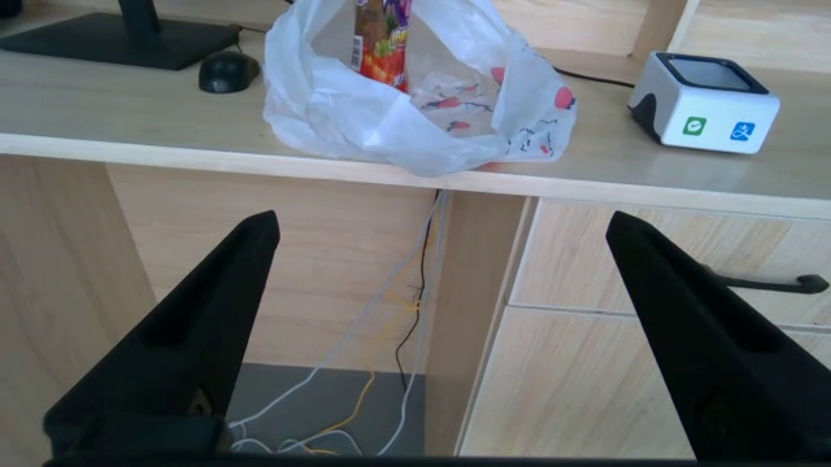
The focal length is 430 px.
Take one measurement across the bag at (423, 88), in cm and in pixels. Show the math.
True size ≈ 28.0 cm
Opposite edges: (268, 88), (568, 88)
Size in pixels = 568 - 268 = 300 px
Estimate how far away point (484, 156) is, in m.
0.283
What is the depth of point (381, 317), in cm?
111.9
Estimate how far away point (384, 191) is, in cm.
90.7
